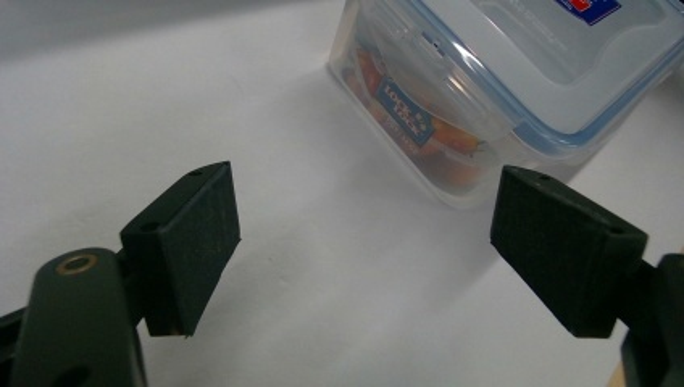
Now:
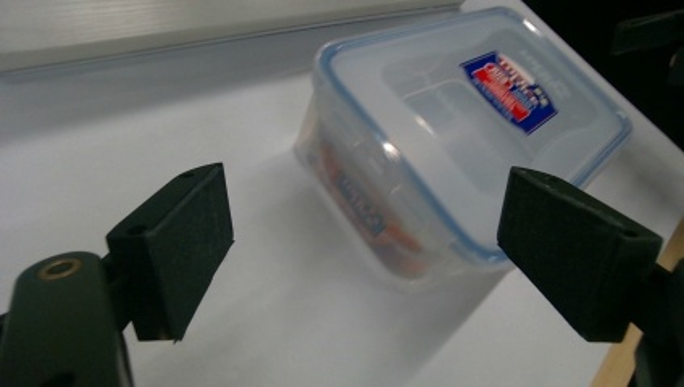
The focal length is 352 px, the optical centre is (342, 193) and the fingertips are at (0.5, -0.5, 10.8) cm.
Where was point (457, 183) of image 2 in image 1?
[520, 65]
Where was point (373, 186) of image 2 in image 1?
[421, 82]
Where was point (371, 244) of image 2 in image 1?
[416, 157]
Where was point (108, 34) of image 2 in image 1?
out of view
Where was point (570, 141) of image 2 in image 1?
[636, 36]
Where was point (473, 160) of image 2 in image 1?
[534, 45]
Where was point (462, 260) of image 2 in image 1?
[531, 150]
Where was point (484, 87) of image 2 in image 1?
out of view
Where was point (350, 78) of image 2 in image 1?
out of view
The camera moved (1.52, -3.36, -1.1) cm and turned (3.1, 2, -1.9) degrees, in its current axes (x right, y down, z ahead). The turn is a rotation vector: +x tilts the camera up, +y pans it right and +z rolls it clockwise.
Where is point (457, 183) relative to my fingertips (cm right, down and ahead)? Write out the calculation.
Match in image 1: (520, 65)
Lens distortion: small
With the camera's turn undone = (520, 65) rotated by (-3.1, -2, 1.9) degrees = (506, 94)
Shift in y = 94 - 183 = -89 px
Pixels from centre = 94 - 193 = -99 px
Depth = (focal length * move down - pixels from centre * move ahead) / shift = (352 * (-3.36) - (-99) * (-1.1)) / (-89) = (-1182.72 - 108.9) / (-89) = -1291.62 / (-89) = 14.5 cm
Right of the camera = (x - centre x) * depth / focal length = (457 - 342) * 14.5 / 352 = 4.7 cm
Down from the camera = (y - centre y) * depth / focal length = (183 - 193) * 14.5 / 352 = -0.4 cm
Offset = (right, down, depth) - fingertips = (4.7, -0.4, 14.5) - (0.5, -0.5, 10.8) = (4.2, 0.1, 3.7) cm
Between the fingers? no
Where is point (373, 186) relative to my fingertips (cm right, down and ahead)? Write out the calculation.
Match in image 1: (421, 82)
Lens distortion: small
With the camera's turn undone = (421, 82) rotated by (-3.1, -2, 1.9) degrees = (410, 106)
Shift in y = 106 - 186 = -80 px
Pixels from centre = 106 - 193 = -87 px
Depth = (focal length * move down - pixels from centre * move ahead) / shift = (352 * (-3.36) - (-87) * (-1.1)) / (-80) = (-1182.72 - 95.7) / (-80) = -1278.42 / (-80) = 16.0 cm
Right of the camera = (x - centre x) * depth / focal length = (373 - 342) * 16.0 / 352 = 1.4 cm
Down from the camera = (y - centre y) * depth / focal length = (186 - 193) * 16.0 / 352 = -0.3 cm
Offset = (right, down, depth) - fingertips = (1.4, -0.3, 16.0) - (0.5, -0.5, 10.8) = (0.9, 0.2, 5.2) cm
Between the fingers? no
